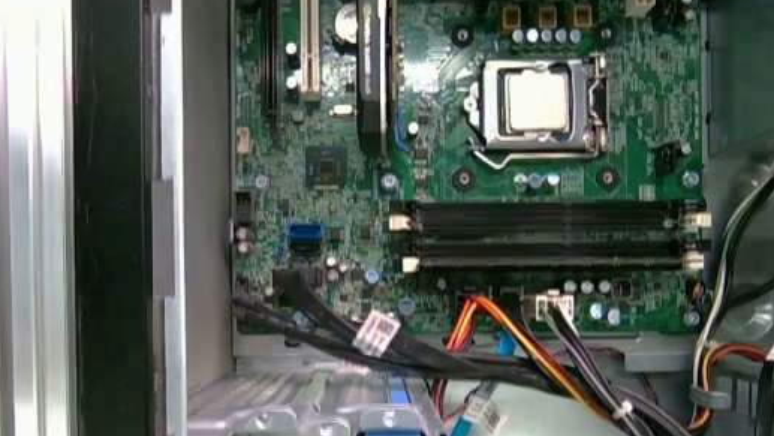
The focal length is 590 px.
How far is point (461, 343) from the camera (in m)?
0.266
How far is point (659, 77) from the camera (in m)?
0.307
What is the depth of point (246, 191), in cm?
30.4
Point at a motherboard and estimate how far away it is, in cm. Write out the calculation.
Location: (469, 116)
Edges: (235, 135), (701, 135)
Apparent span = 701 - 235 = 466 px
Actual span ≈ 24.3 cm
Depth = focal length * actual span / apparent span = 590 * 24.3 / 466 = 30.8 cm
